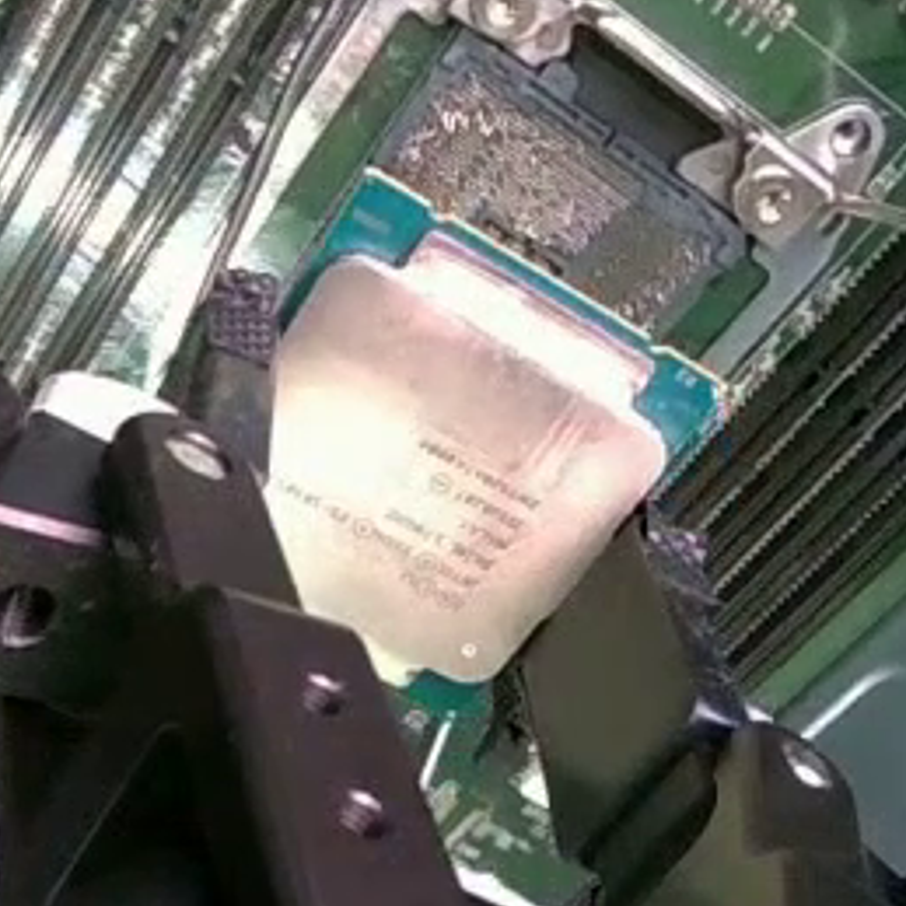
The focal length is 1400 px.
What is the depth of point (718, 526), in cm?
22.4
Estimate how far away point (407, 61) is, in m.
0.188
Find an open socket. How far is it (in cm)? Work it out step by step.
Location: (589, 134)
Opposite edges: (416, 95), (700, 286)
Size in the image = sqrt((700 - 416)^2 + (286 - 95)^2) = 342 px
Actual size: about 5.0 cm
Depth = focal length * actual size / size in the image = 1400 * 5.0 / 342 = 20.5 cm
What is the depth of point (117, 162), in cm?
19.6
